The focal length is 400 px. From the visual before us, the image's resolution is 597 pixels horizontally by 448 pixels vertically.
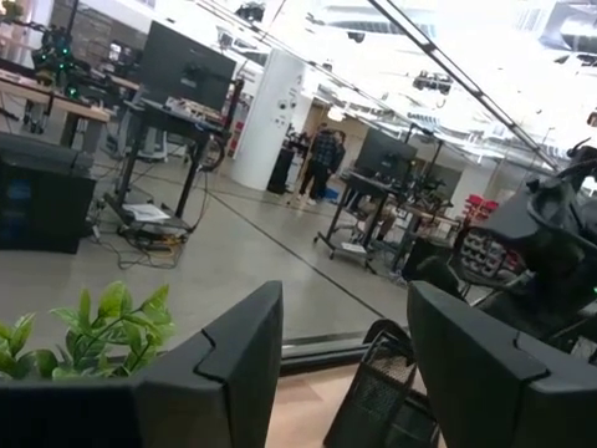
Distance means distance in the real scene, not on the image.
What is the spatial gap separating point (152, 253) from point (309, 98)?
10.468 feet

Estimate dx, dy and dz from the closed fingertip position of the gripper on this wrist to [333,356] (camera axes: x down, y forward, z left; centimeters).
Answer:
(16.8, 45.9, -3.7)

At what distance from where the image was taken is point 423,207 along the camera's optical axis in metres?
4.440

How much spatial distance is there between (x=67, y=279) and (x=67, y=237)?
0.328m

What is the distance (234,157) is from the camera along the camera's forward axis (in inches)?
198.77

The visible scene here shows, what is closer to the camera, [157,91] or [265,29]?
[157,91]

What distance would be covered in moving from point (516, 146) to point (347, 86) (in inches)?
83.68

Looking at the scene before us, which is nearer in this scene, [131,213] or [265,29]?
[131,213]

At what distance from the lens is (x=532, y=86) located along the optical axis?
4.352 metres

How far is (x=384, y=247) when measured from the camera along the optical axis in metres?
4.651

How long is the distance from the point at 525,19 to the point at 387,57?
187.0 centimetres

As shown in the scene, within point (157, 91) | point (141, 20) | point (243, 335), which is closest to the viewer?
point (243, 335)

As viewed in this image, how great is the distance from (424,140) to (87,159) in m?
3.762

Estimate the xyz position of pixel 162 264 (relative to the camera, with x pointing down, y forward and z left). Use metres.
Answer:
(0.263, 2.641, 0.883)

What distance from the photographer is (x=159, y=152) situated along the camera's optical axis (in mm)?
3235

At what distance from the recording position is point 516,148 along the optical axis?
4631mm

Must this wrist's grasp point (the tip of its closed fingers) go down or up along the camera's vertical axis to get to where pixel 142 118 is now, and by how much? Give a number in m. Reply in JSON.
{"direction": "up", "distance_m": 0.713}

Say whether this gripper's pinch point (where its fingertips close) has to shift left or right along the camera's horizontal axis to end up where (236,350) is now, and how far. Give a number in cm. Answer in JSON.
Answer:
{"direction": "left", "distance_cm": 2.4}

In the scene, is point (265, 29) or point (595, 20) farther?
point (265, 29)

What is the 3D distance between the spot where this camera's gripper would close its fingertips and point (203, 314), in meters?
2.242

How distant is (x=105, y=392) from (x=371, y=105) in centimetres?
530.2

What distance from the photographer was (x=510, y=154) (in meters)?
4.660

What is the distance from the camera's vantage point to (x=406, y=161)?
4.214m

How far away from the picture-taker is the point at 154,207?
3.213m

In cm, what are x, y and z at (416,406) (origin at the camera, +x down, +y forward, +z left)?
(21.7, 47.0, -14.0)

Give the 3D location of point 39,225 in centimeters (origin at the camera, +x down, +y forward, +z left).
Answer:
(1.1, 224.9, 143.0)

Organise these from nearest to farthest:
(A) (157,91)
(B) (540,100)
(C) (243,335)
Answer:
(C) (243,335) → (A) (157,91) → (B) (540,100)
